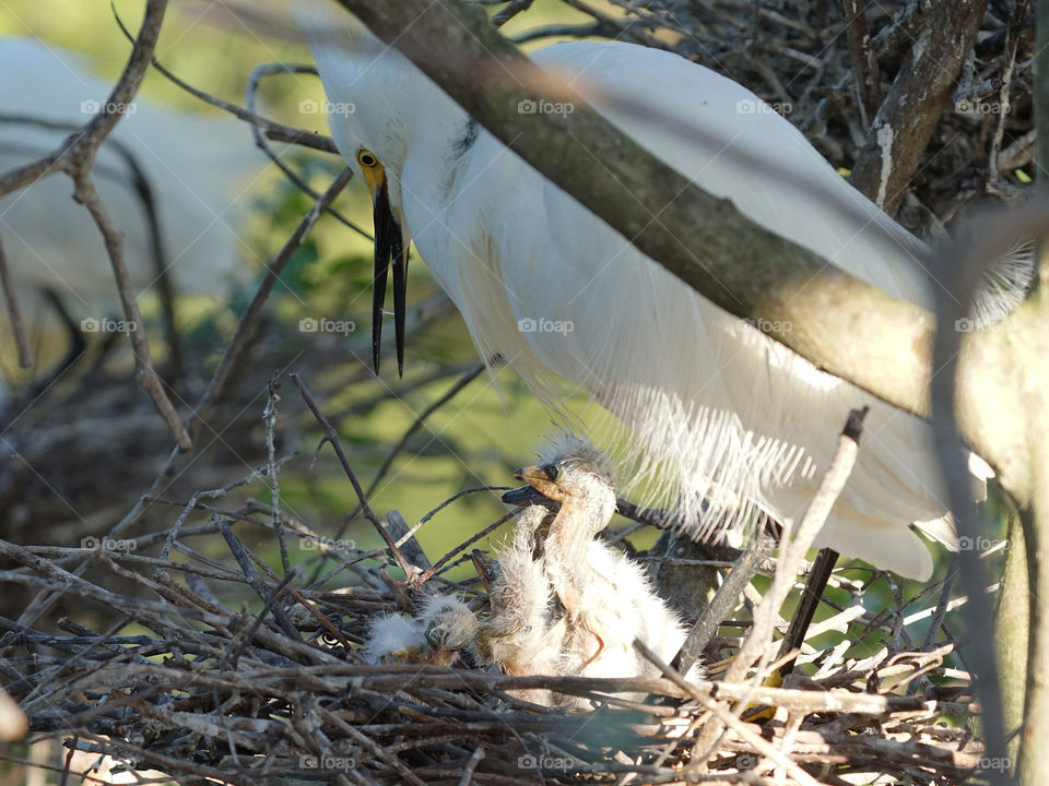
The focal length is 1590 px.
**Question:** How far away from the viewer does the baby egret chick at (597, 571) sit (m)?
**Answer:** 0.614m

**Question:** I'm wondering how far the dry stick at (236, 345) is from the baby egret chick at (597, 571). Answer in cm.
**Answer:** 18.6cm

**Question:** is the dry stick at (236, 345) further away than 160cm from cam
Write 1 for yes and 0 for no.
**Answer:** 0

